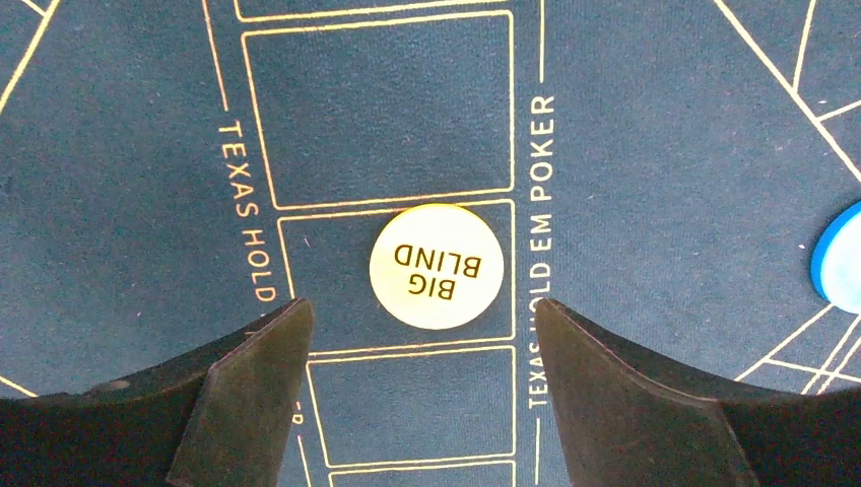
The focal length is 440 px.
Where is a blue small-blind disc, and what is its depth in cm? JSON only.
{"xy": [835, 266], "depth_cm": 16.8}
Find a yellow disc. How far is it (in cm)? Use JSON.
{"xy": [438, 261], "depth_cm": 16.4}
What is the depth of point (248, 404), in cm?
9.5
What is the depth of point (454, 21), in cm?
14.1
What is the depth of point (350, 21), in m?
0.14
